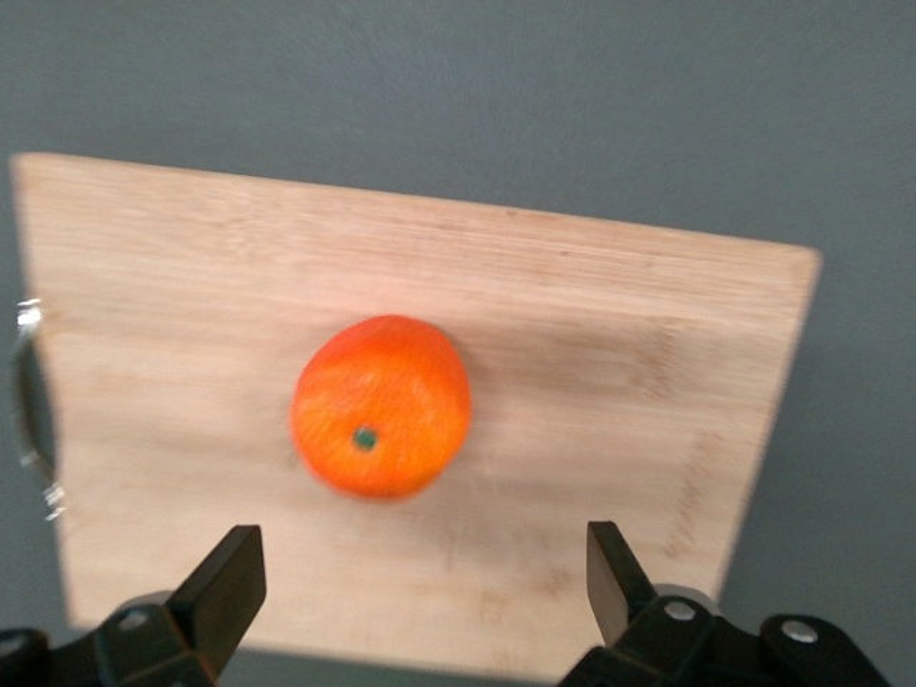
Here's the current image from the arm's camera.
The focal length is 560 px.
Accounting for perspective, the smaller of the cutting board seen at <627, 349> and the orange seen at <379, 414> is the orange.
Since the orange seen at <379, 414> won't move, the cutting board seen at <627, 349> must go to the left in the image to meet it.
